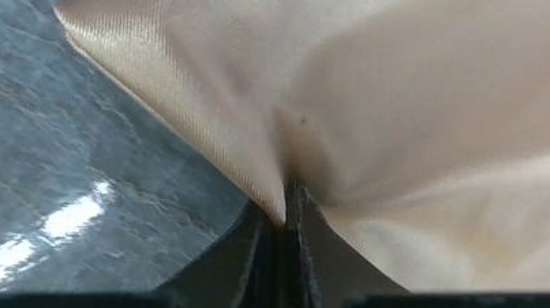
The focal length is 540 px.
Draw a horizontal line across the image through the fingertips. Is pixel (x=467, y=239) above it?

No.

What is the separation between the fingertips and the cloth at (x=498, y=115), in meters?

0.069 metres.

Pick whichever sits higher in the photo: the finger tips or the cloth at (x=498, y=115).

The cloth at (x=498, y=115).

